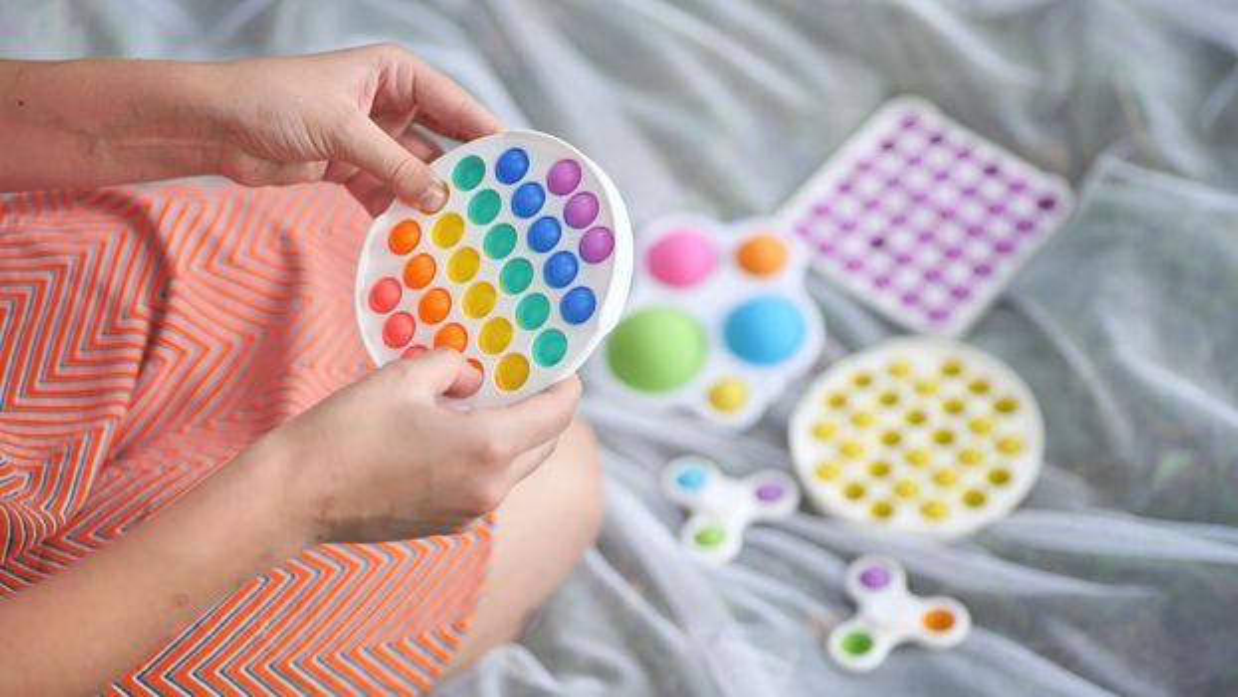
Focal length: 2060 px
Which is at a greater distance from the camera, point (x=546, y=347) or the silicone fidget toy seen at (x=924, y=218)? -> It would be the silicone fidget toy seen at (x=924, y=218).
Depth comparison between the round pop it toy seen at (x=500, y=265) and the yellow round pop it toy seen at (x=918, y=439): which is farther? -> The yellow round pop it toy, by depth.
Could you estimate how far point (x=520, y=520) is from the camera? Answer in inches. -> The depth is 36.2 inches.
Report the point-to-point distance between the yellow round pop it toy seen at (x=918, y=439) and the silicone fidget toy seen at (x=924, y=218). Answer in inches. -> My estimate is 6.3 inches.
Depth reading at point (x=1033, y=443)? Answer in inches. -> Roughly 39.7 inches from the viewpoint.
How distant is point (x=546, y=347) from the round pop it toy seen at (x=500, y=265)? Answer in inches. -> Somewhere around 1.8 inches.
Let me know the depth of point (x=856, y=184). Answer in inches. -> Depth: 45.6 inches.
